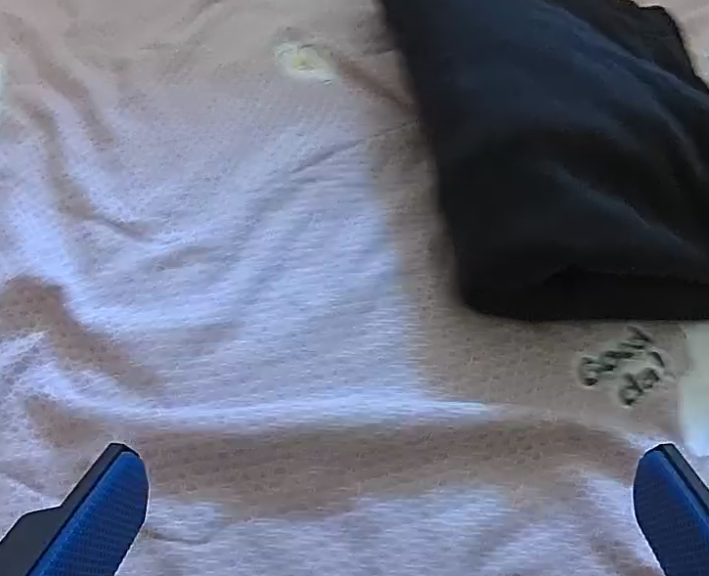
Input: Let me know the depth of the point at (x=130, y=24).
Output: About 31.3 cm
Input: depth from camera for the point at (x=622, y=532)
Output: About 19.6 cm
Input: Please report the distance between the lens and the point at (x=179, y=44).
Output: About 30.8 cm
Input: how far is the point at (x=159, y=251) from the point at (x=179, y=44) in real life
Output: About 14.4 cm
